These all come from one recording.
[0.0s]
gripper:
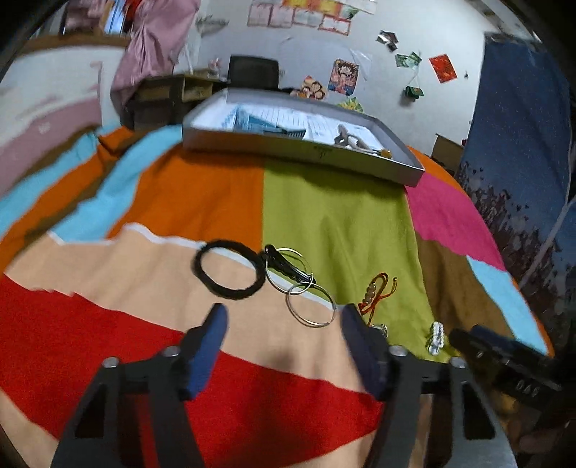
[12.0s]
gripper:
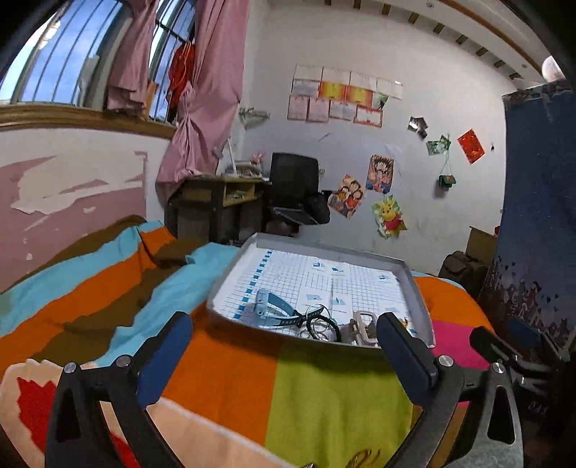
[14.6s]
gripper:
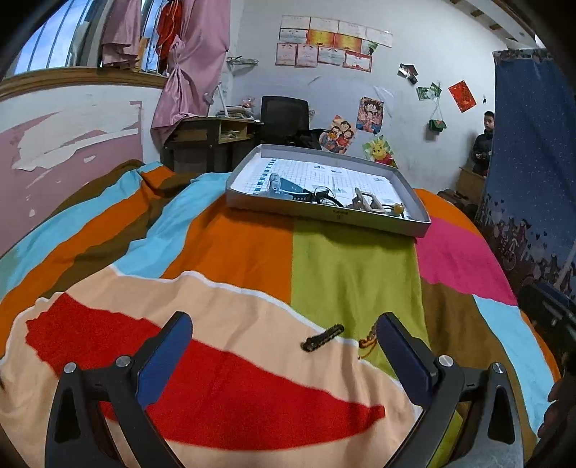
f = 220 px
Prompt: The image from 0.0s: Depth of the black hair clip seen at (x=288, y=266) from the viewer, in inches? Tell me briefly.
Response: 7.6 in from the camera.

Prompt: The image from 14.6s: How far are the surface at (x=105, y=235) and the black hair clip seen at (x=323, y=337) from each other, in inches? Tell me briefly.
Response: About 23.0 in, straight-line.

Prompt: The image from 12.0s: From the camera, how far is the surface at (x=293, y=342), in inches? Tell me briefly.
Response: About 10.9 in.

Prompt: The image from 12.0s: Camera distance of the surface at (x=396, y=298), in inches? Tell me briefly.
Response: Roughly 15.0 in from the viewpoint.

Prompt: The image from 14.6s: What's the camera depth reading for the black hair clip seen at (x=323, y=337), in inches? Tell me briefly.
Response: 8.7 in, roughly.

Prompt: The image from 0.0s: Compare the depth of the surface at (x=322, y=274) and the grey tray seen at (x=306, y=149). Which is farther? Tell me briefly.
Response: That would be the grey tray seen at (x=306, y=149).

